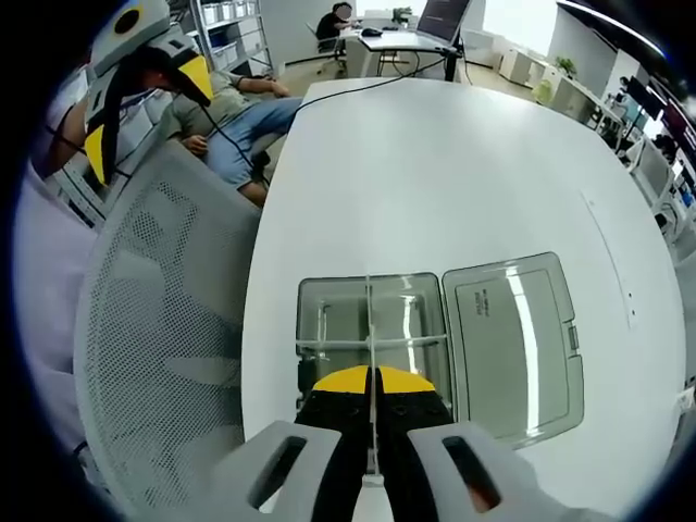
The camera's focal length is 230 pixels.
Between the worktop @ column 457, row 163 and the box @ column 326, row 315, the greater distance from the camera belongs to the worktop.
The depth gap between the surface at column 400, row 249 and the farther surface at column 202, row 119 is 47.2 cm.
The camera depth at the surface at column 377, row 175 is 30.2 cm.
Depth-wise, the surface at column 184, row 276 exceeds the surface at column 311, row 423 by 13.6 cm.
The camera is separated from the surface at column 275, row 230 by 26.8 cm.
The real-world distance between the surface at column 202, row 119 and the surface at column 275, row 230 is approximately 104.1 cm.
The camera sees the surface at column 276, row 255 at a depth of 25.2 cm.
